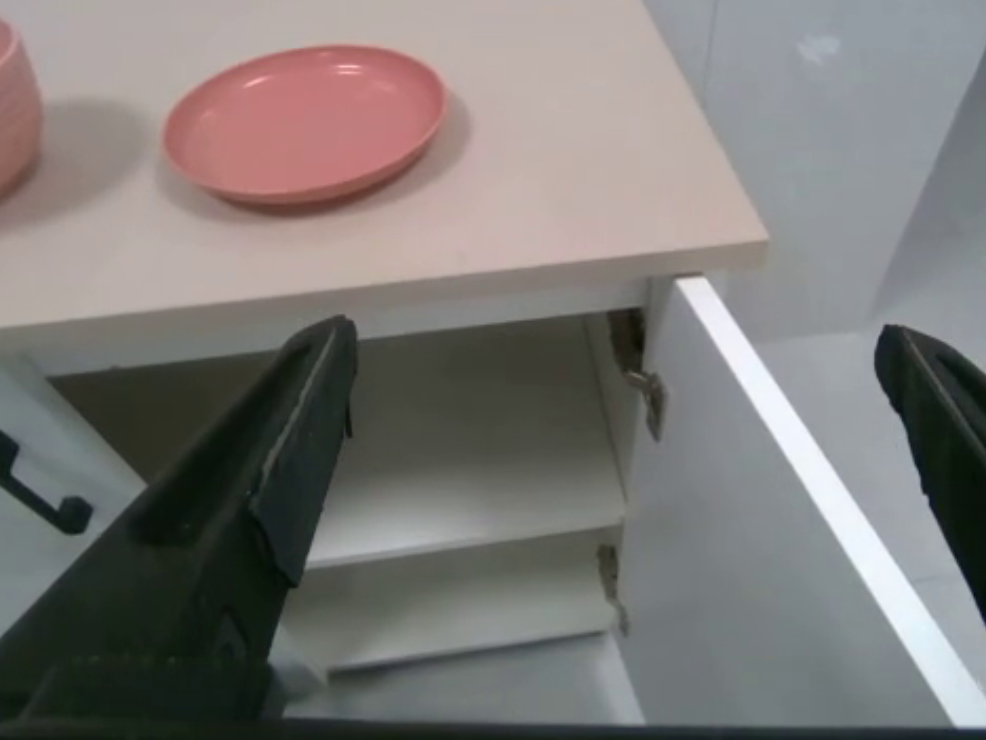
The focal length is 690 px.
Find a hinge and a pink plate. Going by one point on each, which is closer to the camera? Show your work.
Hinge: pixel (626, 319), depth ~ 47.7 cm
Pink plate: pixel (308, 121), depth ~ 43.1 cm
Compare the depths: 43.1 < 47.7
Closer to the camera: pink plate
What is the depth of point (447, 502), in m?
0.67
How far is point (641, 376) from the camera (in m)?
0.48
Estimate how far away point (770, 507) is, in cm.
34.4
